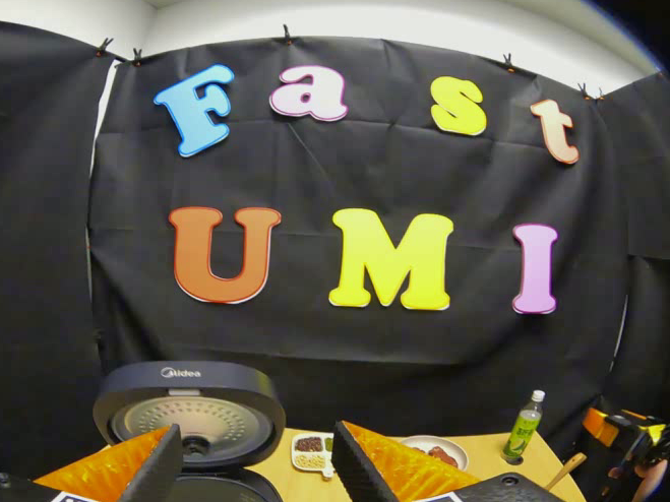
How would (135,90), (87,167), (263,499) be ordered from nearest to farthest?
(263,499)
(87,167)
(135,90)

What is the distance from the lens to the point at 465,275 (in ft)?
2.854

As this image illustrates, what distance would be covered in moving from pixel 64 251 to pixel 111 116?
555 mm

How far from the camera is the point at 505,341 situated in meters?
0.839

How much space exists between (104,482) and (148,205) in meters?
0.971

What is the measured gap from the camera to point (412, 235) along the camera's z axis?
0.889 metres

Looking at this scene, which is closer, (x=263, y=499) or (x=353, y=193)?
(x=263, y=499)

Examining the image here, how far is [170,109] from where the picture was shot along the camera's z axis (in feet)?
2.846

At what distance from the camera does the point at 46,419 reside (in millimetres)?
538

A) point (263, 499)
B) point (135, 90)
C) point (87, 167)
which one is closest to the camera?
point (263, 499)

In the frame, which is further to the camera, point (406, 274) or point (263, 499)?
point (406, 274)

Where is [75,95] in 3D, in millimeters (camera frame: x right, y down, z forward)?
(-774, -625, 679)

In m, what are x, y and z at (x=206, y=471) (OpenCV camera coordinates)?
(-0.167, 0.352, 0.332)

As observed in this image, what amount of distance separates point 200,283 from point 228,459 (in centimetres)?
62.3

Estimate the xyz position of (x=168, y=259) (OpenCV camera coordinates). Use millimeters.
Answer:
(-487, 19, 865)

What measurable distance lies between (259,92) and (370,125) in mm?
355

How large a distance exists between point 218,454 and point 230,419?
98 mm

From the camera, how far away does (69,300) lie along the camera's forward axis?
0.708 m

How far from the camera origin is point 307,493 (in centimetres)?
46.3

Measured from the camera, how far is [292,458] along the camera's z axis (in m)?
0.571

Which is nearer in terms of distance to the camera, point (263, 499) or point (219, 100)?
point (263, 499)

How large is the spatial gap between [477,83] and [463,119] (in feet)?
0.627

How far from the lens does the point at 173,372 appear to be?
0.822ft
